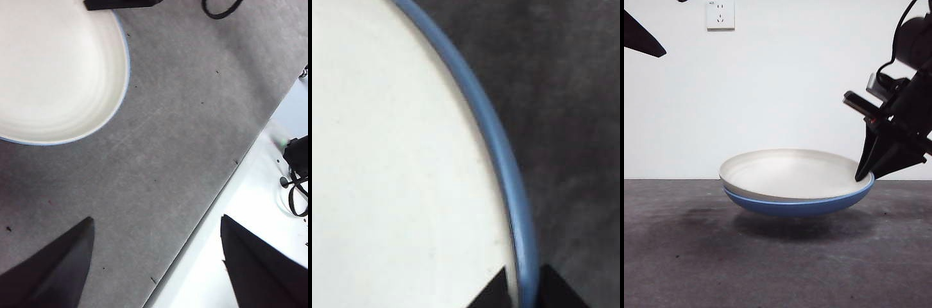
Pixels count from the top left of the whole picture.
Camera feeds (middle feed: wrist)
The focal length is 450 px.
[request] What's the distance to the white plate seen at (x=336, y=194) from the camera position?
[reply] About 153 mm.
[request] Straight-line distance, the white plate seen at (x=336, y=194) to the point at (x=537, y=169)?
[reply] About 77 mm.
[request] I want to know how far the point at (x=510, y=51) is from the camera.
[reply] About 201 mm.
[request] Give me the range from the camera to the point at (x=601, y=9).
[reply] About 180 mm.
[request] how far away is the point at (x=601, y=9) from the point at (x=485, y=4)
[reply] About 57 mm.
[request] Depth check: is the point at (x=485, y=4) in front of the point at (x=571, y=243) from the camera's point of view? (Y/N)
[reply] N.
[request] Camera-wise, the point at (x=432, y=7) or the point at (x=417, y=267), which is closer?
[reply] The point at (x=417, y=267).
[request] Distance of the point at (x=537, y=169) from the lens?
[reply] About 184 mm.
